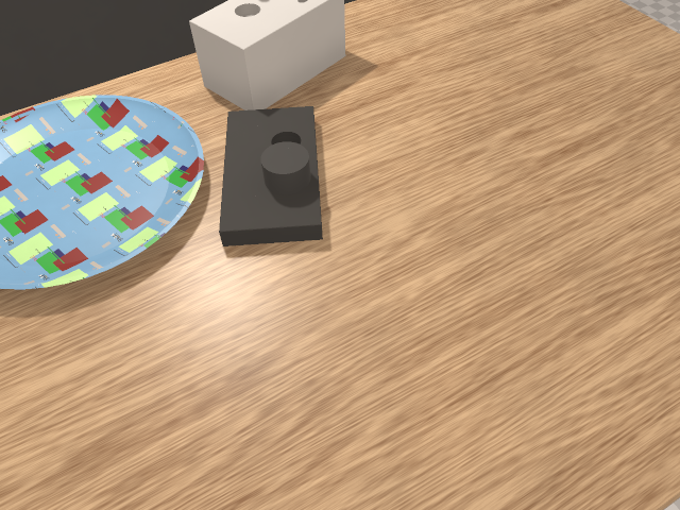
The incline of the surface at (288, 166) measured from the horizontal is 0°.
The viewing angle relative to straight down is 40°.
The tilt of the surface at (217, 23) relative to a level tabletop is 0°.
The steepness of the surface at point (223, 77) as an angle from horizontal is 90°.
